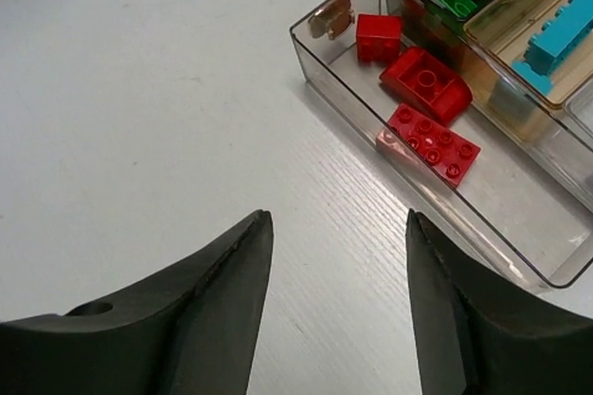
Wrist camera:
If you cropped inward from the left edge of this photo, which would be cut off first, the red two-by-four lego brick at (x=442, y=149) or the cyan lego at (x=577, y=19)? the red two-by-four lego brick
Would the test x > width / 2 evaluate to true for the red two-by-four lego brick at (x=442, y=149)? yes
